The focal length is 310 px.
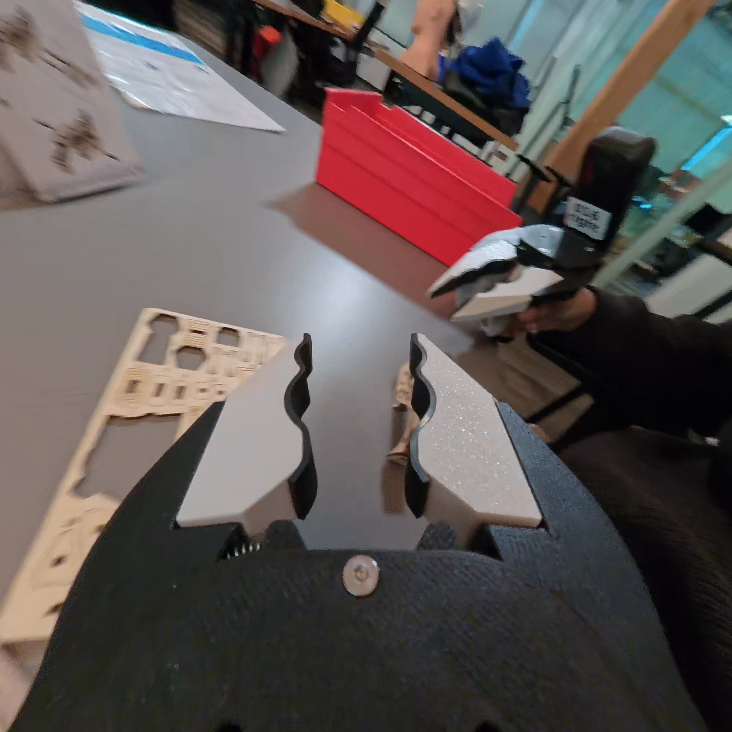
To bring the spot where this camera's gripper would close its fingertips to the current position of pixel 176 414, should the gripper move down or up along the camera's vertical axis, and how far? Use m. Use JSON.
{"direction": "down", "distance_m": 0.041}

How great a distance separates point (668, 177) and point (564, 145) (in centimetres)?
344.4

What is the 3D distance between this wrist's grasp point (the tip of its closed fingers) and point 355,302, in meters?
0.160

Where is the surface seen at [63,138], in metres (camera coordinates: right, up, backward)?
(-0.214, 0.161, -0.217)

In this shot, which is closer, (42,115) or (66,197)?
(42,115)

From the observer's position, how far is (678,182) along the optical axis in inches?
157.39

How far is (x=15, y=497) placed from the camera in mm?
125

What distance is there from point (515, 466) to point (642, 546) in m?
0.199

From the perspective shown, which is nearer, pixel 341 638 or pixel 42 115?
pixel 341 638

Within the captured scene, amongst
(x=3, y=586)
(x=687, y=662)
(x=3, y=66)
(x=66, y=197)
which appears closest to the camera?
(x=3, y=586)

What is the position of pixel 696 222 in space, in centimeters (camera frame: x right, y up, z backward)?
(397.1, 172.3, -368.7)

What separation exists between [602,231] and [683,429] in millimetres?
275

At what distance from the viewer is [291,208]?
14.40 inches

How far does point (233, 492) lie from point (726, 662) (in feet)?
0.767

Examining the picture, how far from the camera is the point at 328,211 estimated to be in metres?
0.402

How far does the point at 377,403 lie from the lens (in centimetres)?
23.6

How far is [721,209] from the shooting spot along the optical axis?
3.463 m

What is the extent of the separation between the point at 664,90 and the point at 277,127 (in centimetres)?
628.7

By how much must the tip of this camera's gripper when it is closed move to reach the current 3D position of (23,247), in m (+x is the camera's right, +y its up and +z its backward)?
(-0.214, 0.060, -0.039)

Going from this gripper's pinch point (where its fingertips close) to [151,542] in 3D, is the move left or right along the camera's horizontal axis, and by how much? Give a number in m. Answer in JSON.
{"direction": "left", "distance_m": 0.040}

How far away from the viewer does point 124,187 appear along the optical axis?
0.264 metres

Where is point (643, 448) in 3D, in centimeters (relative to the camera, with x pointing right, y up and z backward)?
(25.8, -7.7, -28.5)

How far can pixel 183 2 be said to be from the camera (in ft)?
11.158

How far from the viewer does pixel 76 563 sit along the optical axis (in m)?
0.118

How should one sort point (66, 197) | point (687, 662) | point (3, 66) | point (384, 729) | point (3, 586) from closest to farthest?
point (384, 729) → point (3, 586) → point (687, 662) → point (3, 66) → point (66, 197)

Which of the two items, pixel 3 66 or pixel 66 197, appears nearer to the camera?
pixel 3 66

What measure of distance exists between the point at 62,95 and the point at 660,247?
577.5 cm
